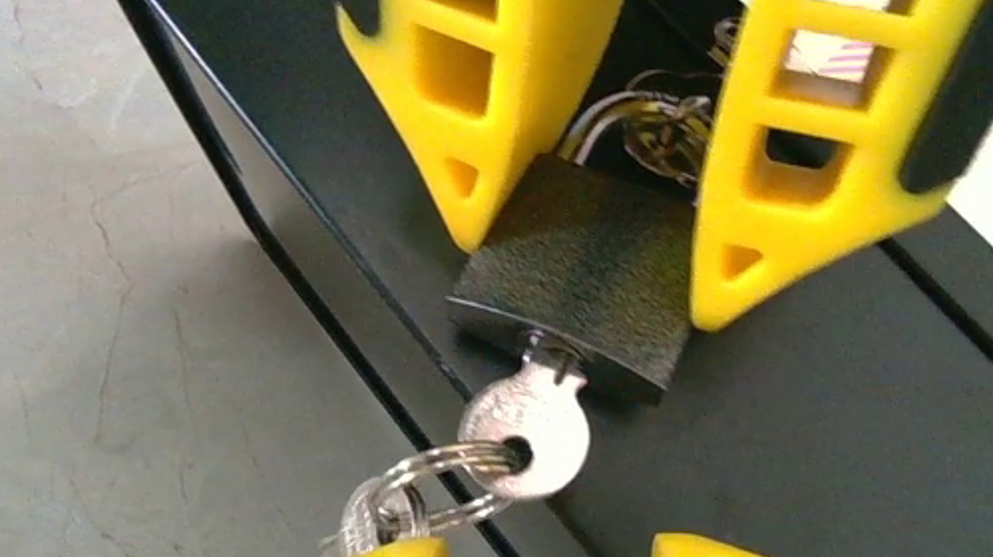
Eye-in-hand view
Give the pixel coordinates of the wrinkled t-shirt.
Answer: no wrinkled t-shirt visible
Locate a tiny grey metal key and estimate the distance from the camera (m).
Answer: [544, 424], 0.102 meters
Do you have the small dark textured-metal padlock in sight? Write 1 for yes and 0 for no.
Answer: 1
